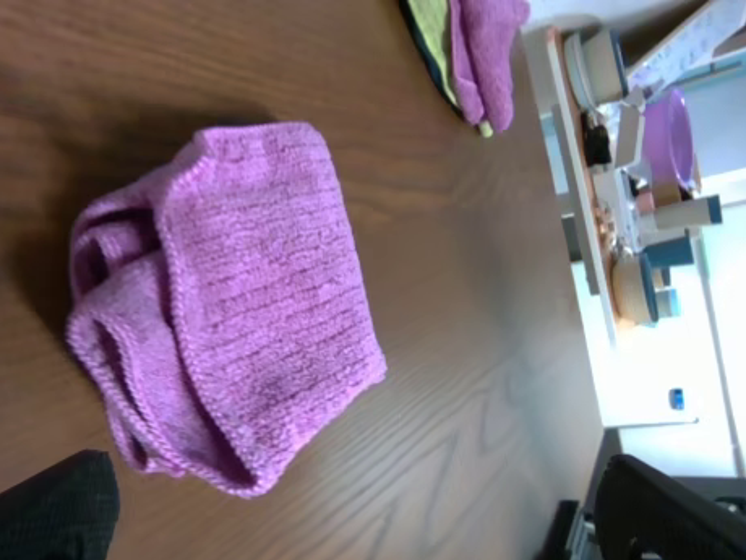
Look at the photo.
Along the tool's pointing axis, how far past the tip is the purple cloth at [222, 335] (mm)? 89 millimeters
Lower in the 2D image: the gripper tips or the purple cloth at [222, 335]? the gripper tips
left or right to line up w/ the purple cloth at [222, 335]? left
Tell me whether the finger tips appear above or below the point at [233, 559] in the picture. above
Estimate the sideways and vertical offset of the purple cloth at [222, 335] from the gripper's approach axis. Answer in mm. left: 44 millimeters and down: 23 millimeters
